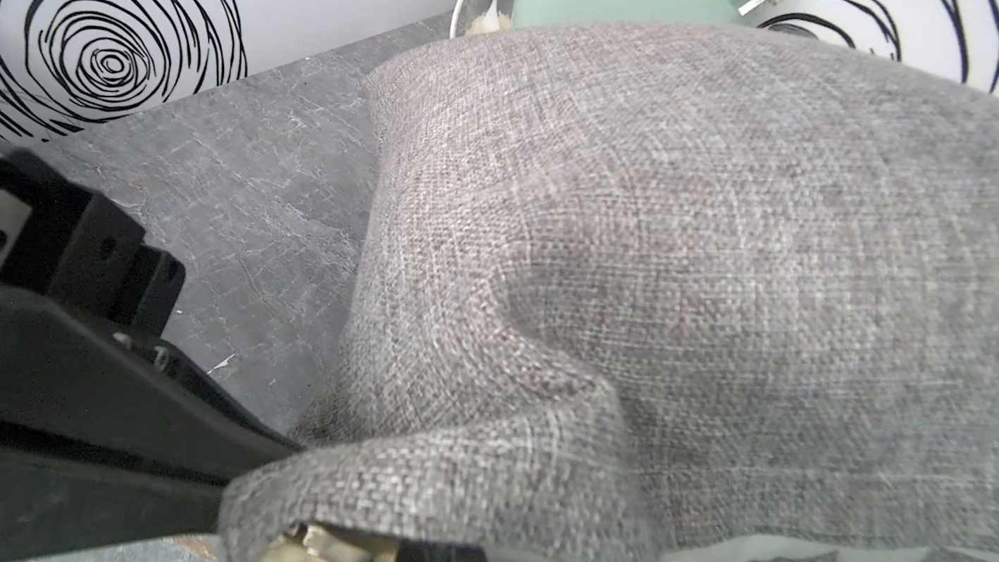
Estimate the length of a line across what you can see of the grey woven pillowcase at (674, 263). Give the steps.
True size ≈ 17.3 cm
Endpoints: (674, 26), (674, 550)
Apparent size = 550 - 26 = 524 px
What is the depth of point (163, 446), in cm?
9.2
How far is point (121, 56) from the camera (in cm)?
52.5
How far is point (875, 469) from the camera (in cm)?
12.5
